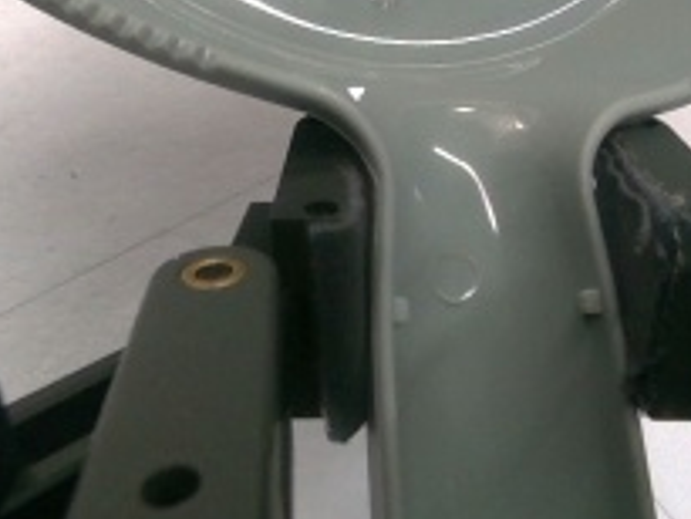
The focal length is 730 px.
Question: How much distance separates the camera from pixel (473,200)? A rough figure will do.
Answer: 0.09 m

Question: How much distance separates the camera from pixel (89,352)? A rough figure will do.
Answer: 0.18 m

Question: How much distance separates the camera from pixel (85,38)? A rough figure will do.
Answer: 0.22 m

